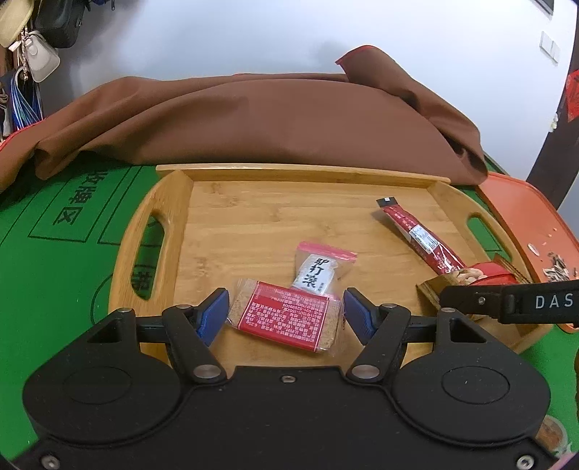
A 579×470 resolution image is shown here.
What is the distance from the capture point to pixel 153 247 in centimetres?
21.5

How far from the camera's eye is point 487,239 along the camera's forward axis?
288 mm

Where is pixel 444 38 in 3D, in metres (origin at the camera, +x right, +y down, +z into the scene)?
(0.519, -0.629, 0.616)

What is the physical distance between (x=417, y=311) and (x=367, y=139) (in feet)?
0.794

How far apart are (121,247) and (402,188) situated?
0.309 metres

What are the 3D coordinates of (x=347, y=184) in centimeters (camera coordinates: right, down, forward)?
(6.9, -5.1, 30.6)

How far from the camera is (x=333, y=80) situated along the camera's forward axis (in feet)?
1.679

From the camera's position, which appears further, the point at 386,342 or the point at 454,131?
the point at 454,131

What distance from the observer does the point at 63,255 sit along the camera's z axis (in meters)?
0.191

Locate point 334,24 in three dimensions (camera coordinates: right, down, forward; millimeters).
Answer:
(136, -597, 615)

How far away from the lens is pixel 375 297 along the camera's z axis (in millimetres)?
196

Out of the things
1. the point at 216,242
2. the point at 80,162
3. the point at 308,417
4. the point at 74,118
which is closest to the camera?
the point at 308,417

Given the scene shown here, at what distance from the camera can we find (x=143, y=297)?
6.99 inches

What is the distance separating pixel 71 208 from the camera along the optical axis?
9.31 inches

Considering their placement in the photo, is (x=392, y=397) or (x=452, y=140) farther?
(x=452, y=140)

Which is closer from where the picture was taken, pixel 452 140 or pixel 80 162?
pixel 80 162

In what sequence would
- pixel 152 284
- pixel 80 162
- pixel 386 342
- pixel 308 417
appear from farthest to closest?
pixel 80 162 > pixel 152 284 > pixel 386 342 > pixel 308 417

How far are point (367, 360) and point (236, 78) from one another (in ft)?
1.256

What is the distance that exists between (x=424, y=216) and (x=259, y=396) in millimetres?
288

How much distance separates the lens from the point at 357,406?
0.048 m

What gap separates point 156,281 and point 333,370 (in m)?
0.153

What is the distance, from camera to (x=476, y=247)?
24.9cm

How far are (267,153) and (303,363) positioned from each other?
231 millimetres
